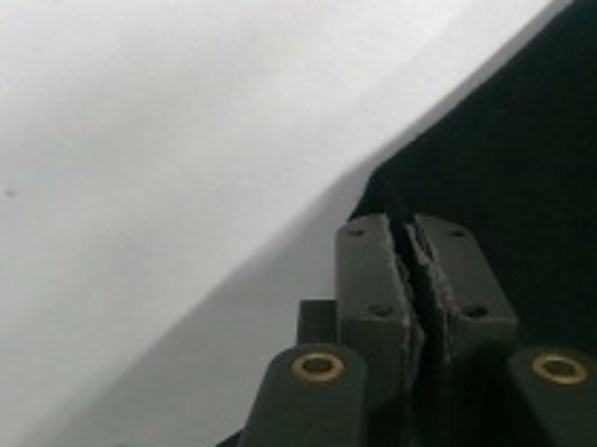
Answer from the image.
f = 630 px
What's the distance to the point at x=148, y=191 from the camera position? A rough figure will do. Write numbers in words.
one hundred twenty-four millimetres
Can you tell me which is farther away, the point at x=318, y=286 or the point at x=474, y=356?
the point at x=318, y=286
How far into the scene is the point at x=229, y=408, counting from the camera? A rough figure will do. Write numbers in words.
one hundred twelve millimetres
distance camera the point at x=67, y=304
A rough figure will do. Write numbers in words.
one hundred fifteen millimetres
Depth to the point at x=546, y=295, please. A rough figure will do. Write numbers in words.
one hundred twenty-three millimetres
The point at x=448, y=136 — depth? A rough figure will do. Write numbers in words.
one hundred thirty-three millimetres
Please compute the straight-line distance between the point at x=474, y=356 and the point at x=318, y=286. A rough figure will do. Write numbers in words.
forty-eight millimetres
